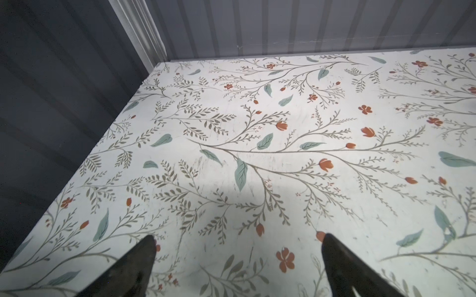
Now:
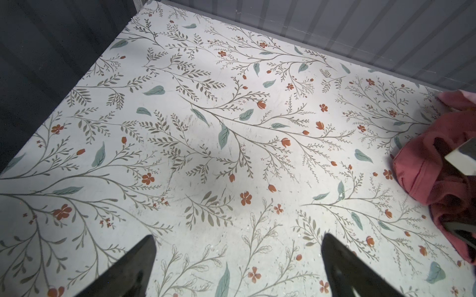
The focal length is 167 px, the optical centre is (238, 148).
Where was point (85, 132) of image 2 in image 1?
[92, 201]
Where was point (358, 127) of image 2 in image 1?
[429, 121]
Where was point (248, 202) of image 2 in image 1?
[291, 265]
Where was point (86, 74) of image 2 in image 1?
[100, 141]
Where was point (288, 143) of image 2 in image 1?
[329, 165]
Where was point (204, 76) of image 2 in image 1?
[211, 113]
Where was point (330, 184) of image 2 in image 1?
[419, 214]
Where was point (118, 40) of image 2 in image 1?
[130, 103]
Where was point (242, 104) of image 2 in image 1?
[257, 131]
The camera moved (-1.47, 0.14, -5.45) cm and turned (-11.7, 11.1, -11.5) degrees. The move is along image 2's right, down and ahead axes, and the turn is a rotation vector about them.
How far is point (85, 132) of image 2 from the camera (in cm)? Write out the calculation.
Match in image 1: (92, 201)
Lens distortion: small
With the camera's turn undone = (92, 201) rotated by (11.7, -11.1, 11.5) degrees = (22, 134)
Shift in x = 22 − 85 = -63 px
Pixels from centre = 22 − 238 = -216 px
Depth = (focal length × move right − pixels from centre × move ahead) / shift = (167 × (-1.47) − (-216) × (-5.45)) / (-63) = (-245.49 − 1177.2) / (-63) = -1422.69 / (-63) = 22.6 cm
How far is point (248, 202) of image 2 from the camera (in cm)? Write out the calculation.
Match in image 1: (291, 265)
Lens distortion: small, but non-square pixels can throw off triangulation
Depth ≈ 21.9 cm
